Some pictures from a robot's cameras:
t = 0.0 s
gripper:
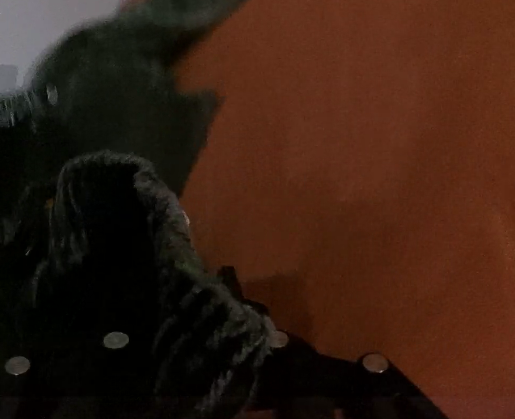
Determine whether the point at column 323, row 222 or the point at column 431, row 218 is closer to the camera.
The point at column 431, row 218.
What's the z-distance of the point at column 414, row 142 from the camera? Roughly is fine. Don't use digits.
Twenty-one centimetres.
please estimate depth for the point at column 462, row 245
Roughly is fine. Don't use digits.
Seventeen centimetres.
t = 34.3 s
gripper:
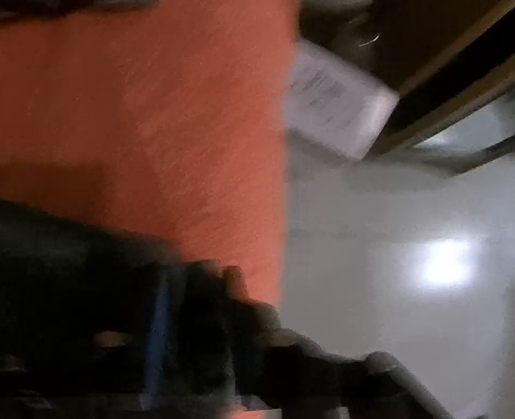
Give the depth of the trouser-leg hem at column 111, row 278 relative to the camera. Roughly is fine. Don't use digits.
Twelve centimetres.
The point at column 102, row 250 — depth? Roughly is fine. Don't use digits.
Twelve centimetres.
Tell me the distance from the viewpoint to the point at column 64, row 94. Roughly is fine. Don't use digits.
Thirteen centimetres.
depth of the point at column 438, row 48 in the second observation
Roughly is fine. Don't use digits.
Forty-six centimetres.
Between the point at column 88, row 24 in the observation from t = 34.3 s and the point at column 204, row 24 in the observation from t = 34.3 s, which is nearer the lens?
The point at column 88, row 24 in the observation from t = 34.3 s.
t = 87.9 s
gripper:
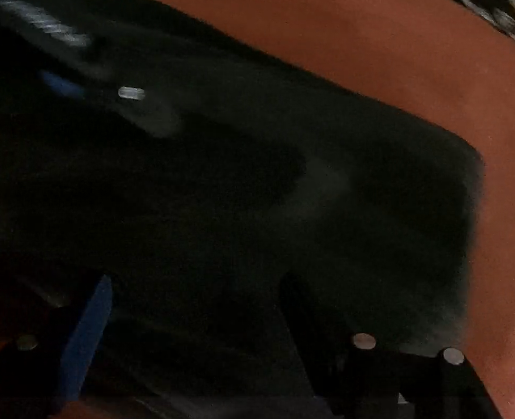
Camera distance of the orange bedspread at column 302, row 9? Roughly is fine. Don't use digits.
Thirty-three centimetres.
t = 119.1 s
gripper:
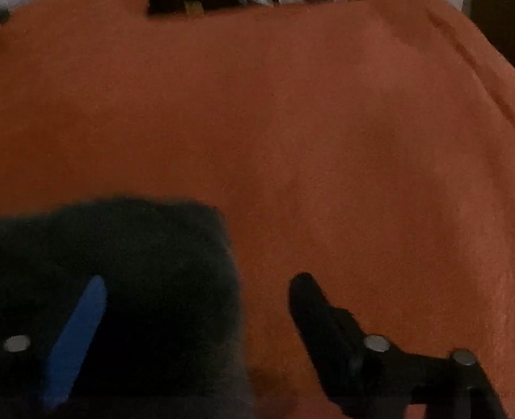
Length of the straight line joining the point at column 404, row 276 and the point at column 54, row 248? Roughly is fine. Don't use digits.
Twenty centimetres.
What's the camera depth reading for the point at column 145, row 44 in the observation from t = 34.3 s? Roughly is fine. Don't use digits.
Fourteen centimetres.
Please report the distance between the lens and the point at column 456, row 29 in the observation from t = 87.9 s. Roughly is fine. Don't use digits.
Thirty-eight centimetres.
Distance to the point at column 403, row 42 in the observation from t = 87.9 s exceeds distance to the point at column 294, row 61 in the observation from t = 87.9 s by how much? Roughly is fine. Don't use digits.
Four centimetres.
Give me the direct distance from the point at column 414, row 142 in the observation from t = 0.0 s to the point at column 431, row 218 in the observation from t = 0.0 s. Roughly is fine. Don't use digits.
Six centimetres.
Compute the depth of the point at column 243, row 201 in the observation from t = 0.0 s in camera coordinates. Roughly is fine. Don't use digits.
Twenty-eight centimetres.
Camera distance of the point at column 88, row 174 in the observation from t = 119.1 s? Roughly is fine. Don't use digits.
Twenty-three centimetres.
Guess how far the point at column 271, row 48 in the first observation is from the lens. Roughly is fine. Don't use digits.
Thirty-three centimetres.
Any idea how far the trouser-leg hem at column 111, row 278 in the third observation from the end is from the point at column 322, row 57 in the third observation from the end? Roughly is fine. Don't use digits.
Forty-nine centimetres.
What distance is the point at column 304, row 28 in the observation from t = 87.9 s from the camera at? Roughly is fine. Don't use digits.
Thirty-one centimetres.
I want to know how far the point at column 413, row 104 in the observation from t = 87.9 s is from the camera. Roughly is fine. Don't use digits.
Thirty centimetres.
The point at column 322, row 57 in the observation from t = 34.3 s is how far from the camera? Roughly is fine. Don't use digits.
Forty-nine centimetres.
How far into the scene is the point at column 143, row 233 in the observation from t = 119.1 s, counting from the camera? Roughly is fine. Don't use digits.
Fifteen centimetres.
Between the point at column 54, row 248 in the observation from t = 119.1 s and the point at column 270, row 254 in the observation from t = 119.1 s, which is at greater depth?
The point at column 270, row 254 in the observation from t = 119.1 s.
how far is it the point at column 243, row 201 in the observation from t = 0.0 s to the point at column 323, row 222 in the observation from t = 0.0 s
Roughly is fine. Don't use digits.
Eight centimetres.
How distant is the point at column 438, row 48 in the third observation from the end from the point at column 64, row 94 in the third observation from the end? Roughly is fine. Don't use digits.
Fifty-nine centimetres.
